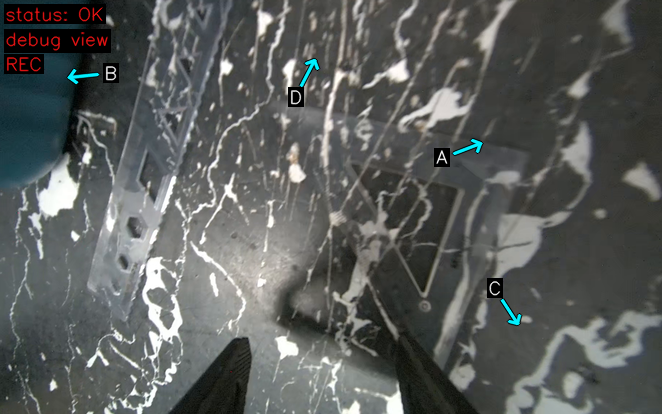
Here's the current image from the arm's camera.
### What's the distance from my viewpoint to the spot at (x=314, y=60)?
9.2 cm

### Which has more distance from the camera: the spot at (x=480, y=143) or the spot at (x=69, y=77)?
the spot at (x=69, y=77)

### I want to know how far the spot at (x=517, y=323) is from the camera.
8.9 cm

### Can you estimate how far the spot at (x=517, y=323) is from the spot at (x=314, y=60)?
11.6 cm

